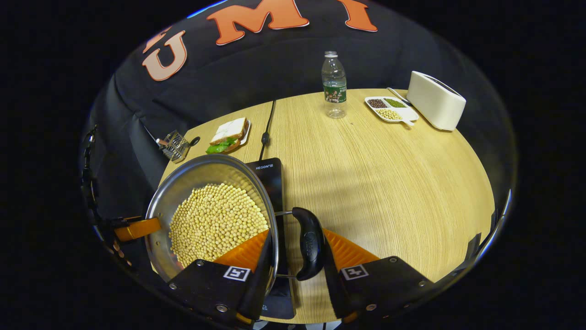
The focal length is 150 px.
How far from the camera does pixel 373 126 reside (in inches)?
13.25

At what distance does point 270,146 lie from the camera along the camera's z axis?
36.1cm

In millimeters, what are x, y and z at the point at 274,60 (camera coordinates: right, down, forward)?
(-75, -461, 403)

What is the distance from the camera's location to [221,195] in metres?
0.220

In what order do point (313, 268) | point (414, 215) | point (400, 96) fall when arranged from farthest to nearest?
point (400, 96), point (414, 215), point (313, 268)

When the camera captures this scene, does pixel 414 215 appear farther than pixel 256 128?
No

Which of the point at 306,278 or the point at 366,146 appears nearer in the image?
the point at 306,278

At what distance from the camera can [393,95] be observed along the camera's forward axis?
41.6 centimetres

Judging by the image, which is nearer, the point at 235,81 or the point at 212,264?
the point at 212,264

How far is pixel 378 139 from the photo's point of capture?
0.305m

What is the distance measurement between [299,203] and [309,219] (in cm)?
12.5

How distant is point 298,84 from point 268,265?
637 millimetres

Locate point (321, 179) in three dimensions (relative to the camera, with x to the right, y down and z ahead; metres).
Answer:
(0.052, 0.025, 0.275)

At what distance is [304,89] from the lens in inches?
20.92

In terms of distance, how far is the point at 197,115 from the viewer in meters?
0.578

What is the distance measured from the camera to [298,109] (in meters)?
0.449

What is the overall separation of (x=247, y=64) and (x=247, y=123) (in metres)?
0.291

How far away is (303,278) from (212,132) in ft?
1.816

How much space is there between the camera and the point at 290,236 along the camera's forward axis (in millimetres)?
206

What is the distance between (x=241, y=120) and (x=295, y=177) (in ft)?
0.881

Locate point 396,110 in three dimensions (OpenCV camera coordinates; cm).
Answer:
(31.6, -20.4, 33.6)

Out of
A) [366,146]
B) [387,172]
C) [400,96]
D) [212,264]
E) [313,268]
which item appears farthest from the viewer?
[400,96]

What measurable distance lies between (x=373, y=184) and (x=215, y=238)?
0.942ft
